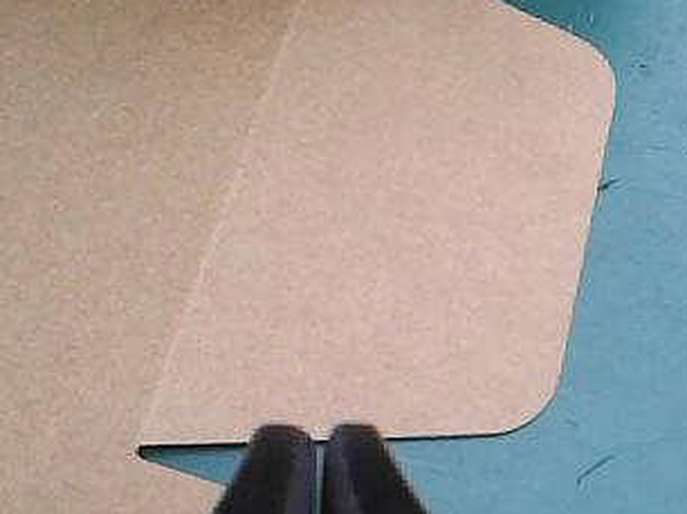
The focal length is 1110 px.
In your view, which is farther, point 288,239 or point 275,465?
point 288,239

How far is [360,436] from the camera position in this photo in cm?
11.6

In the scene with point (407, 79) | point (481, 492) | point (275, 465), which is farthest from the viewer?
point (407, 79)

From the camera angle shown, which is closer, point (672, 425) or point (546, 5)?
point (672, 425)

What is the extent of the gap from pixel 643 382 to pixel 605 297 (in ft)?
0.078

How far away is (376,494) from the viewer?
4.00 inches

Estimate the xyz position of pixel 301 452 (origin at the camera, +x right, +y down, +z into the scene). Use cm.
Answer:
(-0.4, 1.9, 11.1)

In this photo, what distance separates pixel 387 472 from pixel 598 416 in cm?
18.1

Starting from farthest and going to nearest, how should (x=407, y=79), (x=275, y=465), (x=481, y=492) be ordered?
(x=407, y=79), (x=481, y=492), (x=275, y=465)

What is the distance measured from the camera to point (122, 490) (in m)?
0.271

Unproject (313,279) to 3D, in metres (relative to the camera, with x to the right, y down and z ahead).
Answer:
(-0.008, 0.006, 0.293)

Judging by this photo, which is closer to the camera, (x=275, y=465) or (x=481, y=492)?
(x=275, y=465)

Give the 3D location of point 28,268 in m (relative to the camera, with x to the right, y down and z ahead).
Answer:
(-0.085, 0.003, 0.296)

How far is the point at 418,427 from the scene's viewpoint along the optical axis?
0.907 feet

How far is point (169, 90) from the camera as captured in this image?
318 millimetres

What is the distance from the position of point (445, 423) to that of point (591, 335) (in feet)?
0.145

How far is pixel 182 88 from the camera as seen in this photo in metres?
0.318

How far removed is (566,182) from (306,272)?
0.075 meters

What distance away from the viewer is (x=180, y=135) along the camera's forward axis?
0.312 m

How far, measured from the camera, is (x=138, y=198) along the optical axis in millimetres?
304

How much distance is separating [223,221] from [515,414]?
0.303 feet

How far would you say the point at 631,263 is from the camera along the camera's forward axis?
0.294 meters
